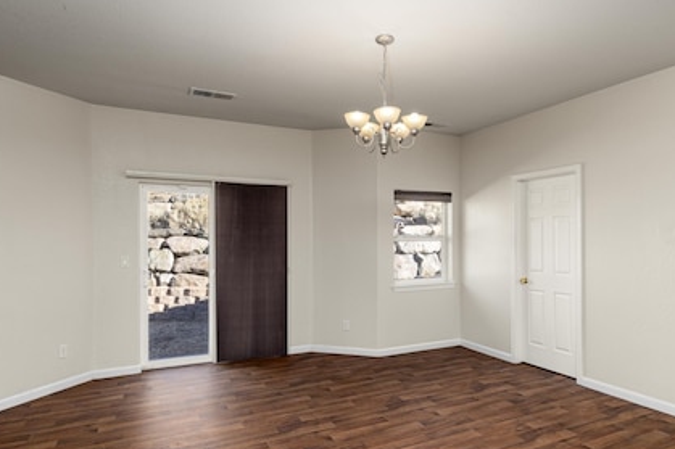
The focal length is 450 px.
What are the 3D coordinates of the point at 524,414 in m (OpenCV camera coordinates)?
(1.48, 1.50, 3.36)

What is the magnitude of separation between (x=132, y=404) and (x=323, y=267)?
244 centimetres

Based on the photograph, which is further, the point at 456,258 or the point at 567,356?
the point at 456,258

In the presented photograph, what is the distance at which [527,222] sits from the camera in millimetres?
4883

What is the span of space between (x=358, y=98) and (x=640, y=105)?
7.91ft

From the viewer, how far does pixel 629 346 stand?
142 inches

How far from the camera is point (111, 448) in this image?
9.97 feet

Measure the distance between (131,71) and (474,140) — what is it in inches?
148

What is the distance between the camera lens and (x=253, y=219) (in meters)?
5.28

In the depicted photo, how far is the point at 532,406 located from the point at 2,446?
3.85 meters

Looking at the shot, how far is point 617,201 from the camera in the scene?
376 centimetres

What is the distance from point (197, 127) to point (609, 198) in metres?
4.19

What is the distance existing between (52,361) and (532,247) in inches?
191

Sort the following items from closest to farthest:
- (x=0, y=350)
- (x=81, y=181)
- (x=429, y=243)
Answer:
1. (x=0, y=350)
2. (x=81, y=181)
3. (x=429, y=243)

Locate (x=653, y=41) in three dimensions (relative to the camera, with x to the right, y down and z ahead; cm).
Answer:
(213, -123, 293)

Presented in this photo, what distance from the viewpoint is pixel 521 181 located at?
4.87 m

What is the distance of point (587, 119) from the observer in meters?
4.05

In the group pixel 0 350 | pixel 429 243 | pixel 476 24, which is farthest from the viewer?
pixel 429 243

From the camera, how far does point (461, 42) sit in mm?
3050

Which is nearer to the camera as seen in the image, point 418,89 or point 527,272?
point 418,89

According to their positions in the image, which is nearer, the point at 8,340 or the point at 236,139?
the point at 8,340

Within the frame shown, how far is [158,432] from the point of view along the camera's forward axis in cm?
327

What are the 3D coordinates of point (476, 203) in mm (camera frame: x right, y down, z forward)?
(1734, -249, 5475)
